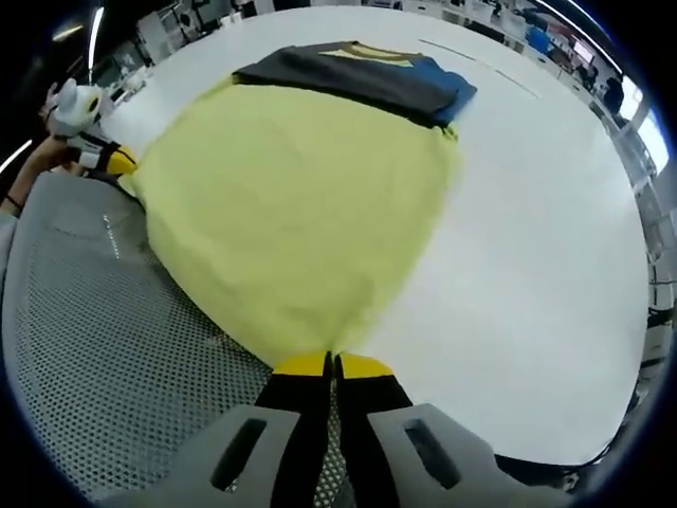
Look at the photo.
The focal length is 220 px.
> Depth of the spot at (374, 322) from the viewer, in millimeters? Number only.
119
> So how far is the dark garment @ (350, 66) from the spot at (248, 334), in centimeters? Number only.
31.4
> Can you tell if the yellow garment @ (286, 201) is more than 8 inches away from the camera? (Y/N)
N.
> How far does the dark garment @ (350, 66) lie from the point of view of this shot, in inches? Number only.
8.3
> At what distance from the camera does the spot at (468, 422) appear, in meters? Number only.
0.092
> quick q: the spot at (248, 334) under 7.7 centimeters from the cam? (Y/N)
N.
